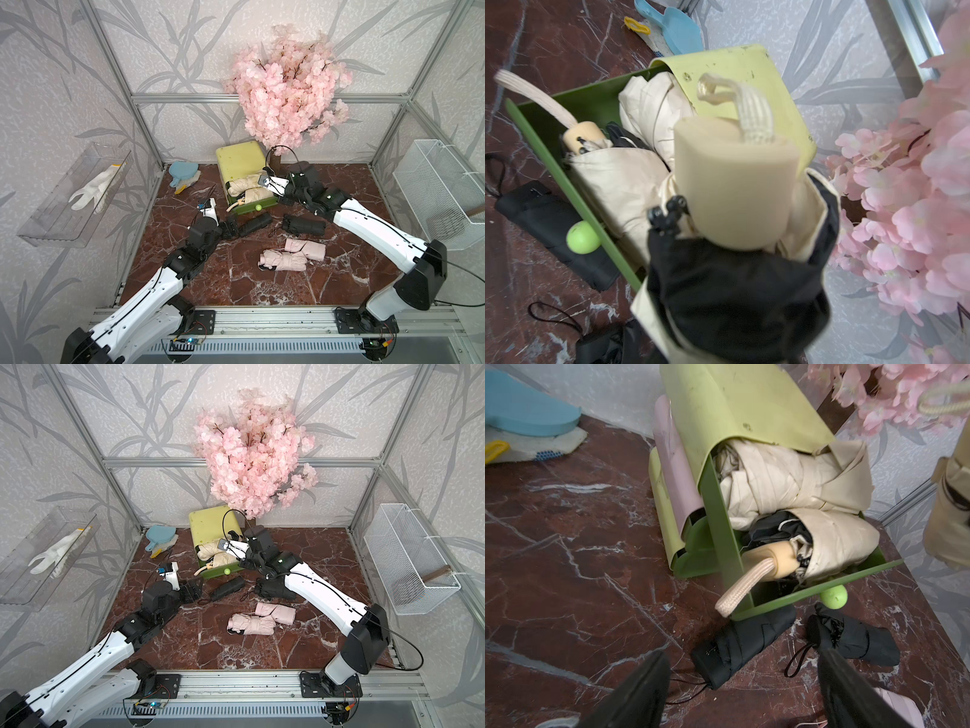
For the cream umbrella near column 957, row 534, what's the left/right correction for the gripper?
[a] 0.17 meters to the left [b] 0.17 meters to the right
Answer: [b] 0.17 meters to the right
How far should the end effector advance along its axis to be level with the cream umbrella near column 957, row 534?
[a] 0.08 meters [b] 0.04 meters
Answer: [a] 0.08 meters
